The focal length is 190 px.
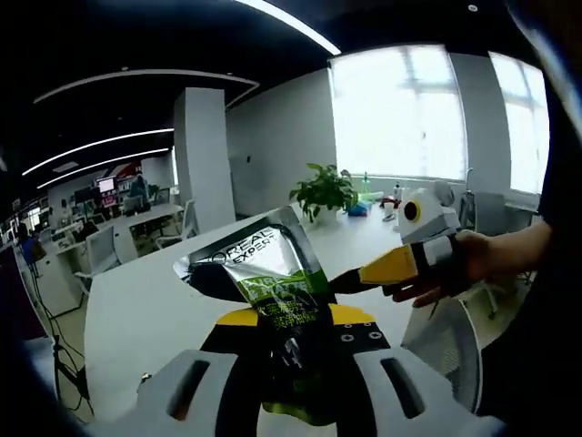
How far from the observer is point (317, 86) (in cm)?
237.3

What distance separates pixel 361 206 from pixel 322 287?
47.57 inches

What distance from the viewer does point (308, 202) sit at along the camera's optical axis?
3.617ft

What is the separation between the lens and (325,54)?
6.761 feet

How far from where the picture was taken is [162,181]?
495.8 centimetres

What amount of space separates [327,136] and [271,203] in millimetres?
1595

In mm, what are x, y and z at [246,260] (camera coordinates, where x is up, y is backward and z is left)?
(-27, -119, 31)

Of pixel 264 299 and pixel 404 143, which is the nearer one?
pixel 264 299

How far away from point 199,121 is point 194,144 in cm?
39.0

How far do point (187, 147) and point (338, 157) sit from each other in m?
2.249

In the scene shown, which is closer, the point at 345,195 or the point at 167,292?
the point at 167,292

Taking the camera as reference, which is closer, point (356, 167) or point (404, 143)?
point (404, 143)

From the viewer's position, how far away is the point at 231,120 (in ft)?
12.124

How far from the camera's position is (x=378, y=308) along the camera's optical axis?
0.442m

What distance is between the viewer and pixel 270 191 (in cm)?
344.0

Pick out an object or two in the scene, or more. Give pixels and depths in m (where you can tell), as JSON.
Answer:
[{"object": "grey mesh chair", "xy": [446, 342]}, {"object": "potted plant", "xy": [323, 189], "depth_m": 1.023}, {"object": "white table", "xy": [127, 309]}]

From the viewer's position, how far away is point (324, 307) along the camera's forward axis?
0.104m

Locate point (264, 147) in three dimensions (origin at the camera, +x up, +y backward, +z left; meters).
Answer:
(1.281, -3.283, 0.551)
